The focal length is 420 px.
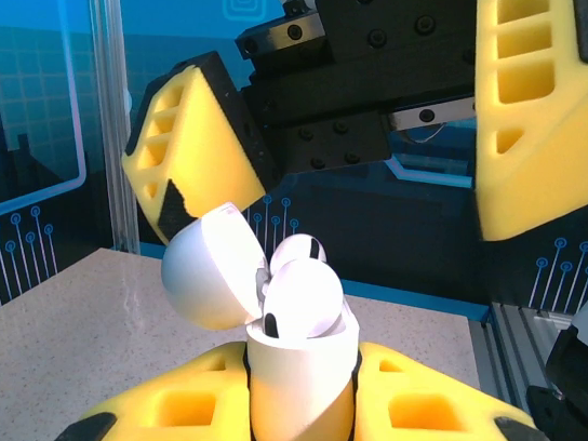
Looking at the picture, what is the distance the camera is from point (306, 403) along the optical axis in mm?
73

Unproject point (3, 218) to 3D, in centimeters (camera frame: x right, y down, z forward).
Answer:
(-43.8, -0.2, 63.2)

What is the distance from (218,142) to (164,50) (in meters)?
0.687

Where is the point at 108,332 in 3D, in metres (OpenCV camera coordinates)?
(-0.264, 0.160, 0.600)

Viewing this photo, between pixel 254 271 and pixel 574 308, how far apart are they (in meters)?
0.786

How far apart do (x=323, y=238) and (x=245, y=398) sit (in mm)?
710

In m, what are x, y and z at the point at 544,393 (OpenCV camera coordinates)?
(0.309, 0.214, 0.513)

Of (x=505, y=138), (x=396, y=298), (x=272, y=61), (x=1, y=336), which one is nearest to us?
(x=505, y=138)

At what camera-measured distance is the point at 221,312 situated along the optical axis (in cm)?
7.2

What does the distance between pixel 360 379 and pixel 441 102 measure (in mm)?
116

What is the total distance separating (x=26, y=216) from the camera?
671 millimetres

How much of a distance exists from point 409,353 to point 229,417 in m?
0.571

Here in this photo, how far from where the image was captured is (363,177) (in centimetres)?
72.1

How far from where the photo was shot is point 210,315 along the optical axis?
2.88 inches

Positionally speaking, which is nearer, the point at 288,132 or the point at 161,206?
the point at 161,206

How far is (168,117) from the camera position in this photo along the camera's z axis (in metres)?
0.140

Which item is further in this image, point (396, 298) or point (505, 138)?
point (396, 298)

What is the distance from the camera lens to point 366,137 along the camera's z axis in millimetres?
168

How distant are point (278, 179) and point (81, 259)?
734 millimetres

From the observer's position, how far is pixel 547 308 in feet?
2.306

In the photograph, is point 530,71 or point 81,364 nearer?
point 530,71

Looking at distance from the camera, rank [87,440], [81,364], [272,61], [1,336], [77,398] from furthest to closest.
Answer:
[1,336] → [81,364] → [77,398] → [272,61] → [87,440]

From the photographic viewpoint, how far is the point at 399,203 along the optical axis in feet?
2.358
